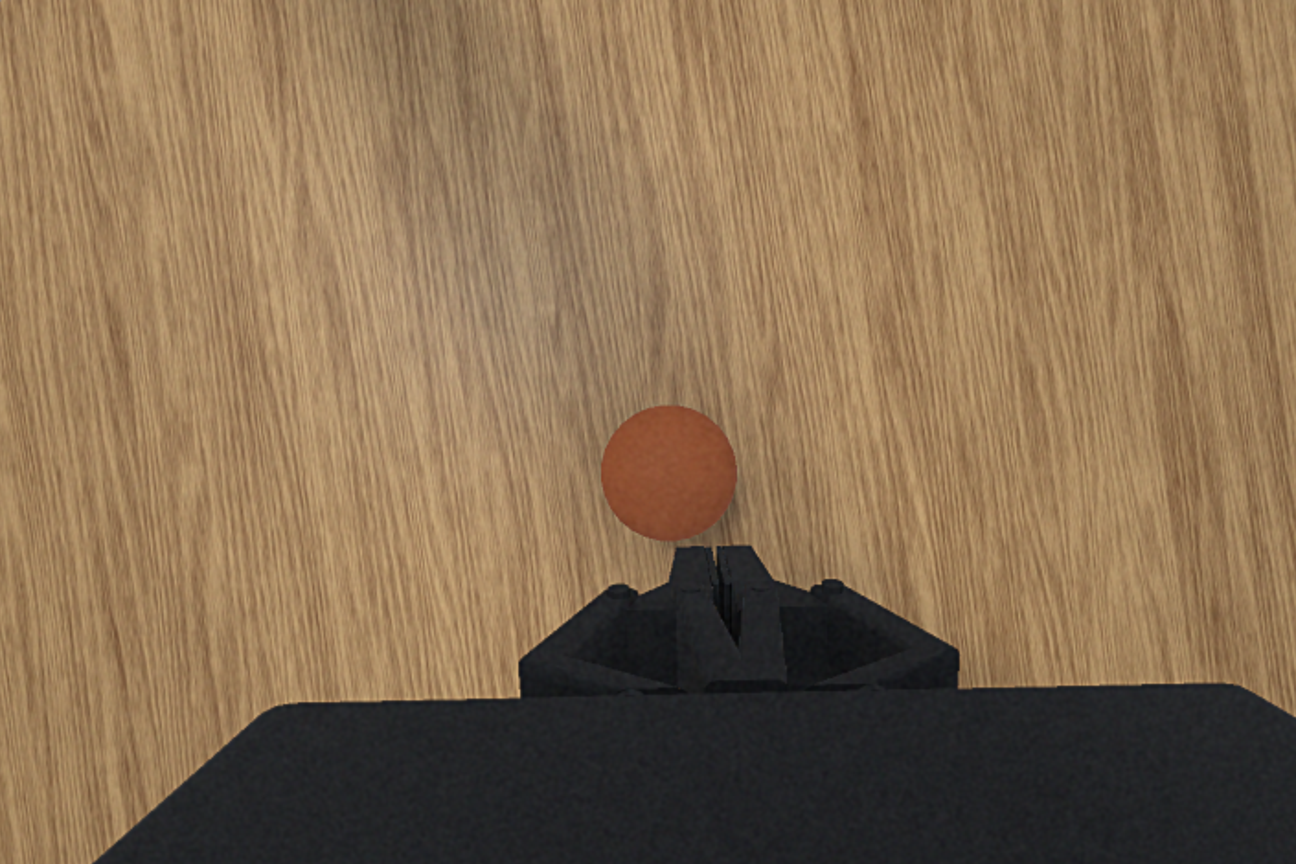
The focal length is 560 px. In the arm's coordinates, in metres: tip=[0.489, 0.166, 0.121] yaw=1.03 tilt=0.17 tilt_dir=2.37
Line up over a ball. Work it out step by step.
Ball: pixel (668, 473)
Where the gripper would land: (693, 536)
Gap right in the picture ~ -0.010 m
Gap up in the picture ~ 0.027 m
Picture right, in the arm's axes = (cos(yaw), sin(yaw)) = (cos(1.03), sin(1.03)) = (0.515, 0.857)
Picture up, in the arm's axes = (-sin(yaw), cos(yaw)) = (-0.857, 0.515)
Move = gap right * picture right + gap up * picture up = -0.010 * (0.515, 0.857) + 0.027 * (-0.857, 0.515) = (-0.028, 0.005) m
Goal = tip + move = (0.489, 0.166) + (-0.028, 0.005) = (0.461, 0.171) m
Length of the move = sqrt((-0.028)**2 + 0.005**2) = 0.028 m
Already lined up (within 0.02 m)? 0.028 >= 0.02, so no
